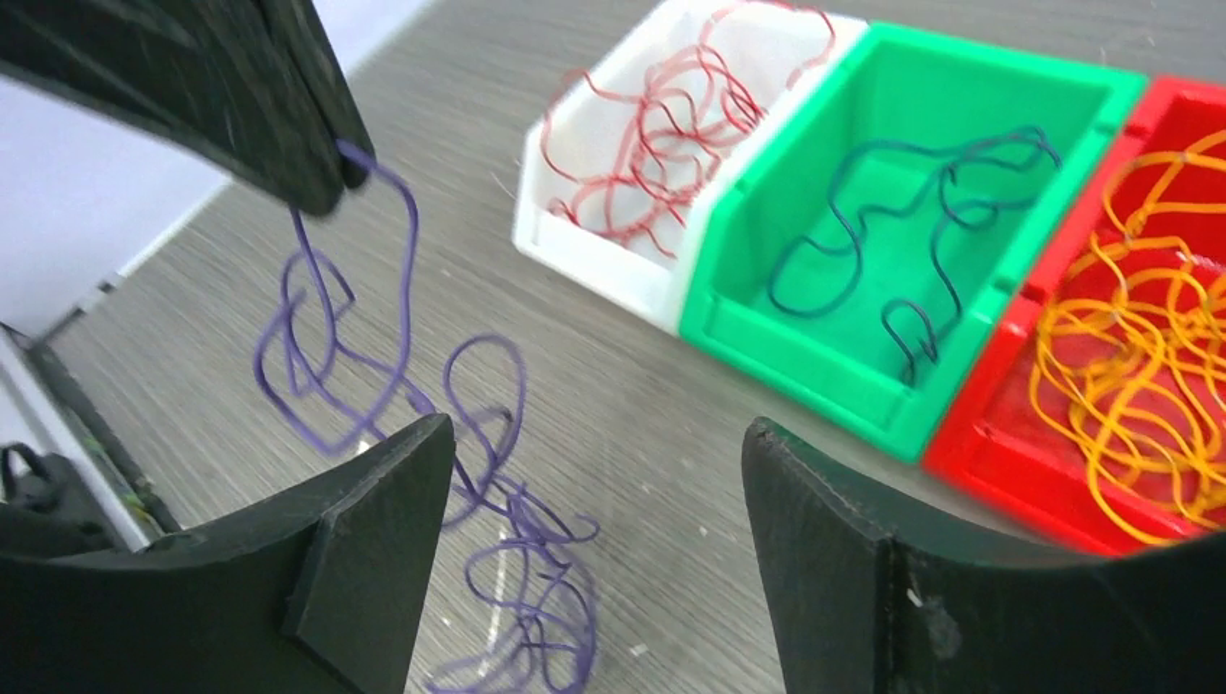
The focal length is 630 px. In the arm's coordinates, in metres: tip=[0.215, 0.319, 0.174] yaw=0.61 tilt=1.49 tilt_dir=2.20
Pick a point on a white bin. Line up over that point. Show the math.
White bin: at (593, 252)
Spot straight below the gripper: (695, 594)
Error right in the picture ~ -0.032 m
Error up in the picture ~ 0.166 m
Picture right, in the arm's axes = (cos(yaw), sin(yaw)) = (cos(0.61), sin(0.61)) = (0.820, 0.573)
Picture up, in the arm's axes = (-sin(yaw), cos(yaw)) = (-0.573, 0.820)
Move = error right * picture right + error up * picture up = -0.032 * (0.820, 0.573) + 0.166 * (-0.573, 0.820) = (-0.121, 0.118) m
New position = tip + move = (0.215, 0.319) + (-0.121, 0.118) = (0.094, 0.437) m
Length of the move = sqrt((-0.121)**2 + 0.118**2) = 0.169 m
Lined up before the move (within 0.02 m)? 0.169 >= 0.02, so no
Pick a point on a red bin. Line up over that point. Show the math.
Red bin: at (999, 470)
Spot straight below the gripper: (695, 594)
Error right in the picture ~ 0.122 m
Error up in the picture ~ 0.025 m
Picture right, in the arm's axes = (cos(yaw), sin(yaw)) = (cos(0.61), sin(0.61)) = (0.820, 0.573)
Picture up, in the arm's axes = (-sin(yaw), cos(yaw)) = (-0.573, 0.820)
Move = error right * picture right + error up * picture up = 0.122 * (0.820, 0.573) + 0.025 * (-0.573, 0.820) = (0.086, 0.090) m
New position = tip + move = (0.215, 0.319) + (0.086, 0.090) = (0.301, 0.409) m
Length of the move = sqrt(0.086**2 + 0.090**2) = 0.124 m
Lined up before the move (within 0.02 m)? 0.124 >= 0.02, so no
